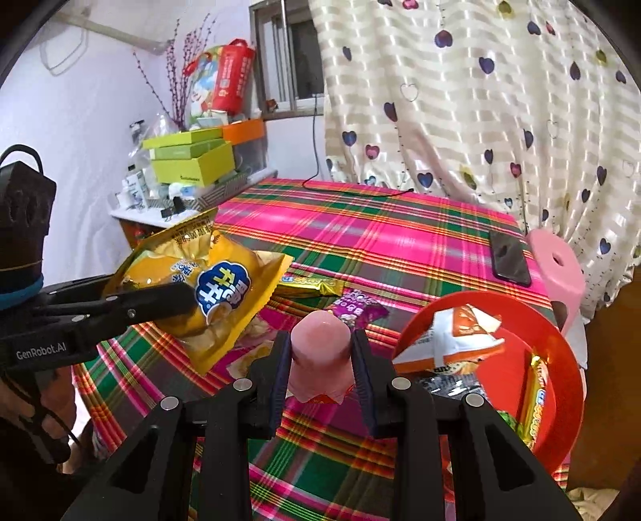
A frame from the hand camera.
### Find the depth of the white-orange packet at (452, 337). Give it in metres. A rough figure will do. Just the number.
0.16

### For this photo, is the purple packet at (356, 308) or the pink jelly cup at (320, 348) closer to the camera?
pink jelly cup

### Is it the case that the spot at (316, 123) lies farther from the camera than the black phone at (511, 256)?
yes

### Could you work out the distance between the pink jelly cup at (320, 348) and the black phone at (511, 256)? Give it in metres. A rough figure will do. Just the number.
0.43

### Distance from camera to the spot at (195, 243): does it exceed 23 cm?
no

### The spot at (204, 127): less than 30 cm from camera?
no

